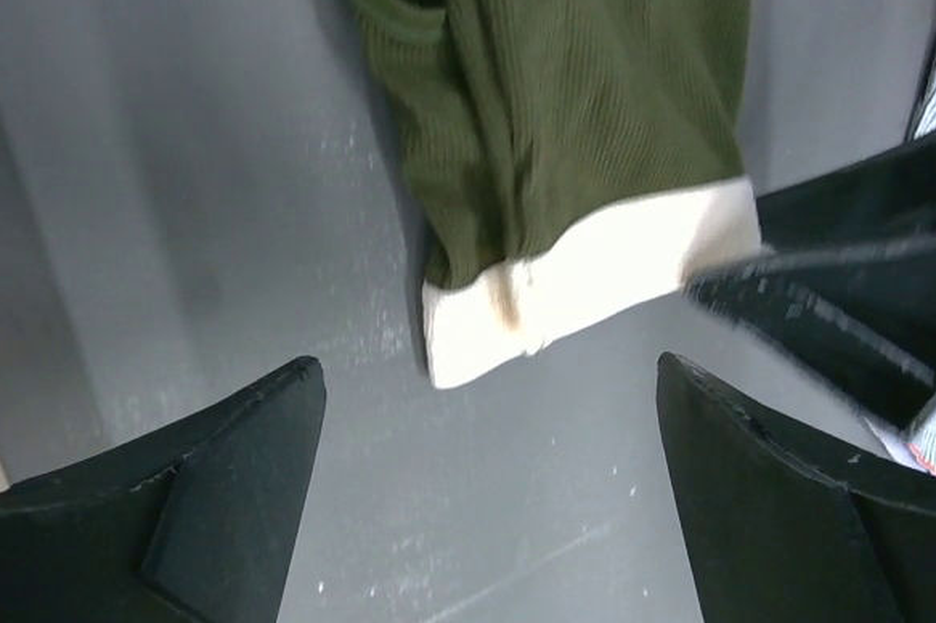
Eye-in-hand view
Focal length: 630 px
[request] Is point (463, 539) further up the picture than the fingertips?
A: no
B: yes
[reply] A
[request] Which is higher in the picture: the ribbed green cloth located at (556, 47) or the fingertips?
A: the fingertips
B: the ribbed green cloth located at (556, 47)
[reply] B
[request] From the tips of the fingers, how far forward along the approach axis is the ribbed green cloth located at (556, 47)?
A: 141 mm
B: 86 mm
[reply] B
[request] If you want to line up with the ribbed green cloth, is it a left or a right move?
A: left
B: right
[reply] B
